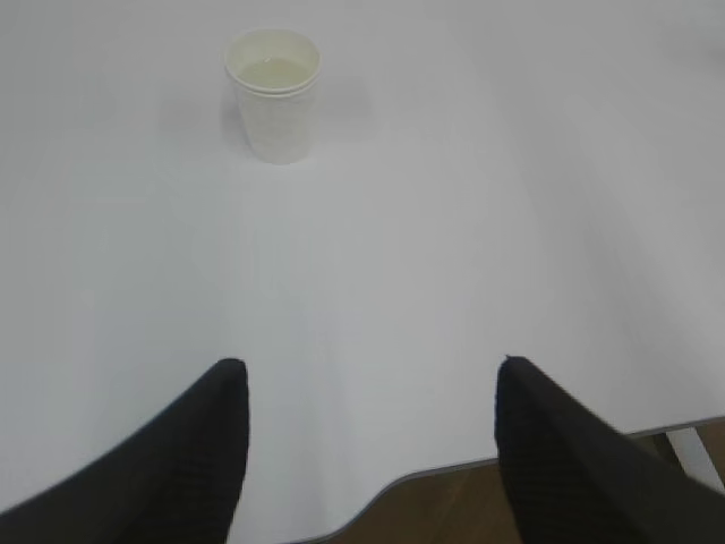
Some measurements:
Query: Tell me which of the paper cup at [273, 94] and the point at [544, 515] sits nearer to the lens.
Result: The point at [544, 515]
